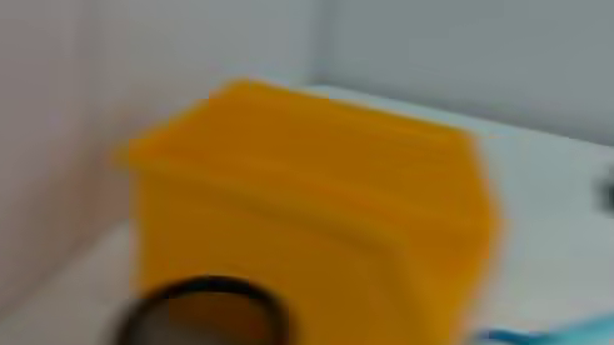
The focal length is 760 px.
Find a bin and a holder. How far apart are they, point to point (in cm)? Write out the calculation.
Bin: at (314, 216), depth ~ 40.7 cm
Holder: at (203, 343), depth ~ 37.7 cm
Difference across the image ~ 8.0 cm
Depth difference = 40.7 - 37.7 = 3.0 cm
Straight-line distance = sqrt(difference across the image**2 + depth difference**2) = sqrt(8.0**2 + 3.0**2) = 8.5 cm
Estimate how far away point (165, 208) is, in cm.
45.8
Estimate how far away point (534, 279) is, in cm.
55.0
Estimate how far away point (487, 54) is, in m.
0.811
